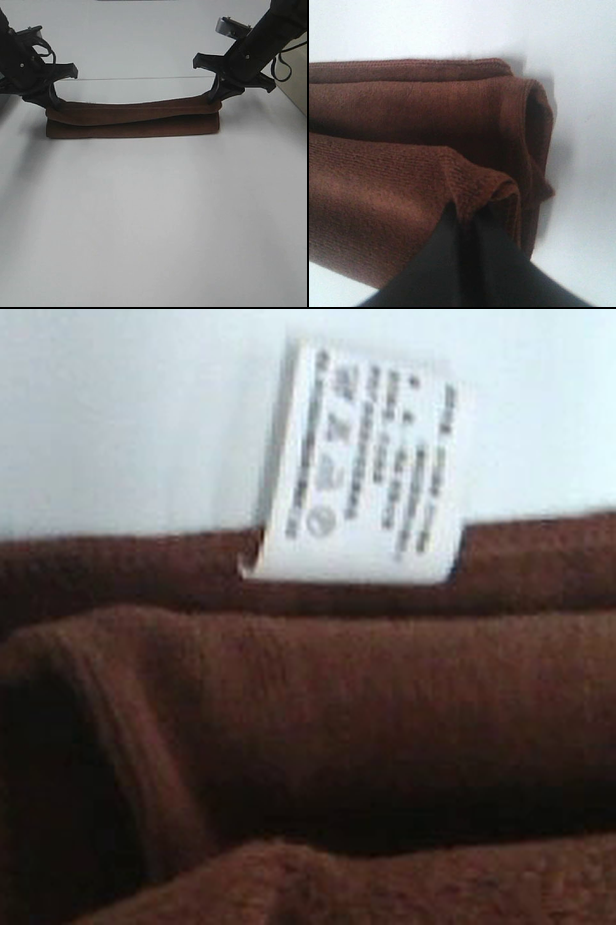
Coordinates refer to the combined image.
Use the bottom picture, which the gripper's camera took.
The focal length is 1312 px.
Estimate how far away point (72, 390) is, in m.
0.175
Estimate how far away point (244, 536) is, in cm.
18.2
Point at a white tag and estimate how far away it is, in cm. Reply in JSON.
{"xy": [358, 462], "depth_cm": 18.6}
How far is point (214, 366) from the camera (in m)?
0.180
